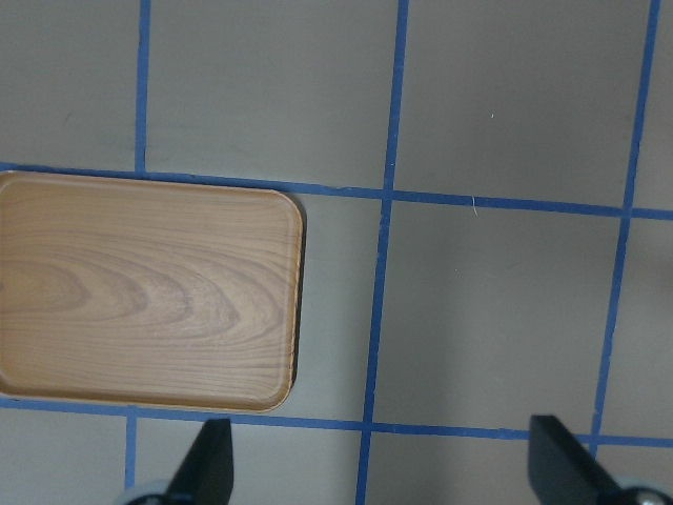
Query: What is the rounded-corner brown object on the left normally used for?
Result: It is normally used for carrying or holding things such as food and dishes.
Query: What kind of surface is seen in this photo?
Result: A grey surface with a grid of blue lines
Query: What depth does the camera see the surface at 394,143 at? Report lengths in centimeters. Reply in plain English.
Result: The surface at 394,143 sits about 47.8 cm away.
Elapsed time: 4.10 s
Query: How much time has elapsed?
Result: 4.10 s
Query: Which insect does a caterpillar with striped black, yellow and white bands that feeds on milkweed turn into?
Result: A monarch butterfly
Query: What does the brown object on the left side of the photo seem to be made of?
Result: It seems to be made of wood, or of a material with a wood-grain finish.
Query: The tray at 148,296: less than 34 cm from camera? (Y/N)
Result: N
